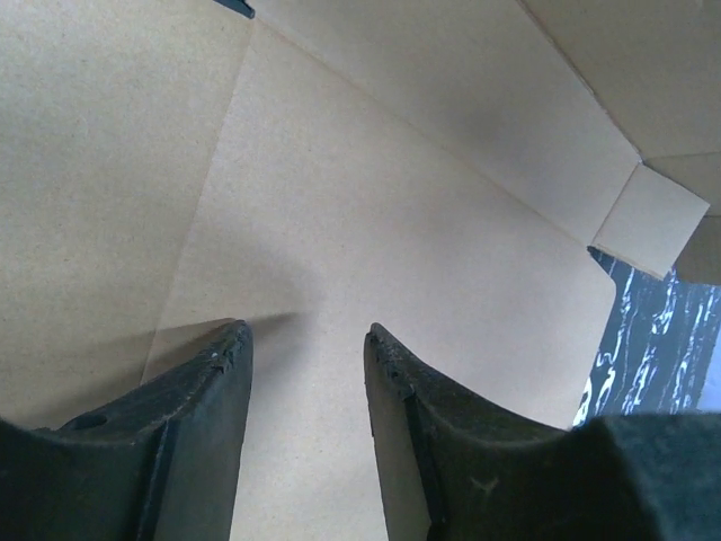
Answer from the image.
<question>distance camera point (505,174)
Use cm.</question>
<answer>22.4 cm or so.</answer>
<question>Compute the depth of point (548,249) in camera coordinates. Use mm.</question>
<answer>About 268 mm from the camera.</answer>
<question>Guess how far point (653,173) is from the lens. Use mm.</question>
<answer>Close to 301 mm.</answer>
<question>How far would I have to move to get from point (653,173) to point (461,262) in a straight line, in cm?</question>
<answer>My estimate is 16.2 cm.</answer>
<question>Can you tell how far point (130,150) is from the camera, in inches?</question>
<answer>Somewhere near 4.4 in.</answer>
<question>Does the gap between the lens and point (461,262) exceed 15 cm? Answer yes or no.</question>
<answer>yes</answer>
